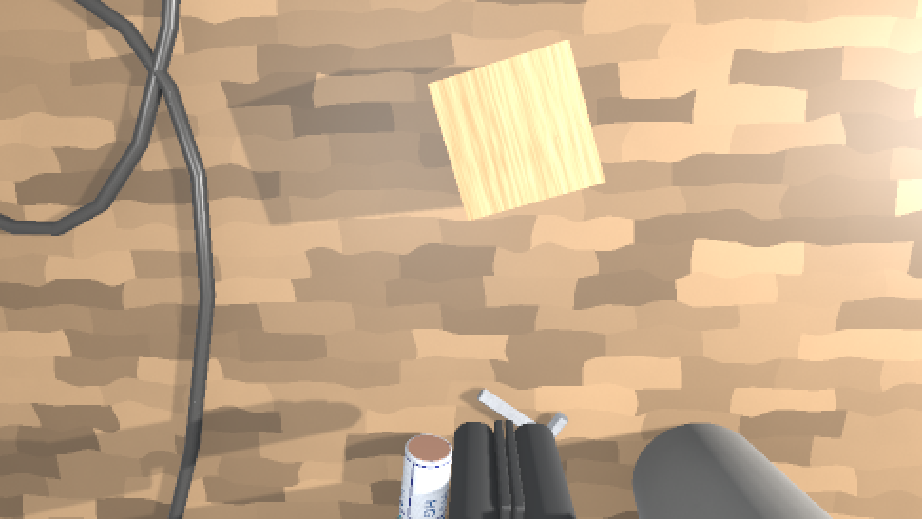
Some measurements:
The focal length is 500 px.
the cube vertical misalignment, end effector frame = 9.4 centimetres up
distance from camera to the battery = 18.5 centimetres
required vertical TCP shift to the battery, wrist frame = 3.2 centimetres down
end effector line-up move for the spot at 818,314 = 11.7 centimetres to the right, then 2.9 centimetres up
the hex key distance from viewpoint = 19.4 centimetres
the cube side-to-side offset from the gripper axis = 0.3 centimetres to the right
